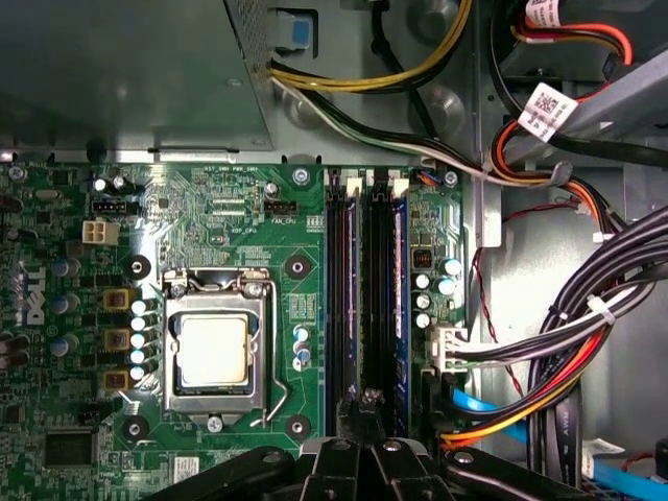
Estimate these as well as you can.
> What's the 3D distance the pale end clips at 355,187 to the spot at 450,416? Use a full sentence.
The segment joining the pale end clips at 355,187 and the spot at 450,416 has a length of 10.4 cm.
> How far is the square silver processor socket at 214,350 away from the green motherboard at 210,209? Use a full sentence.
The straight-line distance between the square silver processor socket at 214,350 and the green motherboard at 210,209 is 6.6 cm.
> what depth is the green motherboard at 210,209 at
Use a full sentence.
Seen from the camera, the green motherboard at 210,209 lies at a depth of 19.7 cm.
> Who's farther from the camera here, the square silver processor socket at 214,350 or the spot at 604,350? Use a full sentence.
Looking at the square silver processor socket at 214,350 and the spot at 604,350, the one further back is the spot at 604,350.
> Range to the pale end clips at 355,187? Use a full sentence.
The pale end clips at 355,187 is at a depth of 17.7 cm.
> Between the spot at 604,350 and the spot at 622,181, how far is it? Use a full sentence.
The spot at 622,181 and the spot at 604,350 sit about 9.3 cm from each other.
> Do you think the spot at 31,129 or the spot at 622,181 is closer to the camera? Use a full sentence.
Of the spot at 31,129 and the spot at 622,181, the camera is closer to the spot at 31,129.
